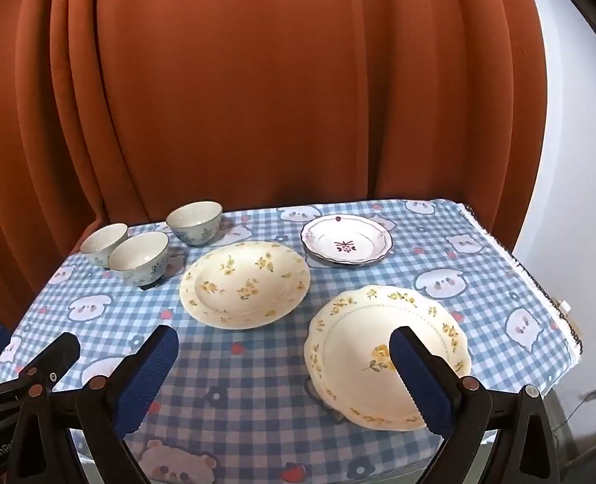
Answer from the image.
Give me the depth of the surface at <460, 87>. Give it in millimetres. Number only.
497
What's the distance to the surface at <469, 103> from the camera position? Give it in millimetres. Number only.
524
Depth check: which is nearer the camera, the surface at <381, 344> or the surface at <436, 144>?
surface at <381, 344>
